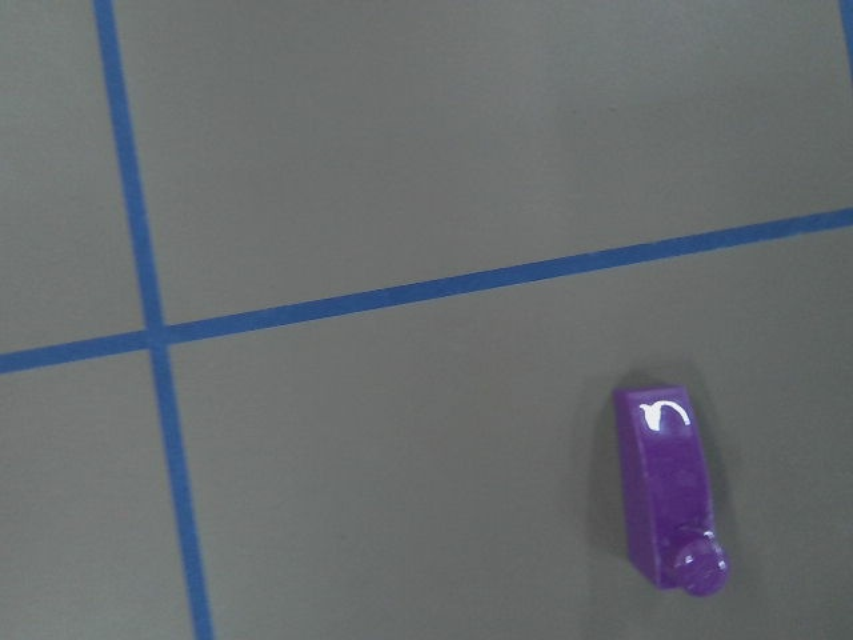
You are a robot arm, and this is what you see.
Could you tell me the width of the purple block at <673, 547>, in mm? 44
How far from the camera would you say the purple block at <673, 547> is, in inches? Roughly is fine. 12
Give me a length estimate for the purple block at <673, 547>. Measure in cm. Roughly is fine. 9
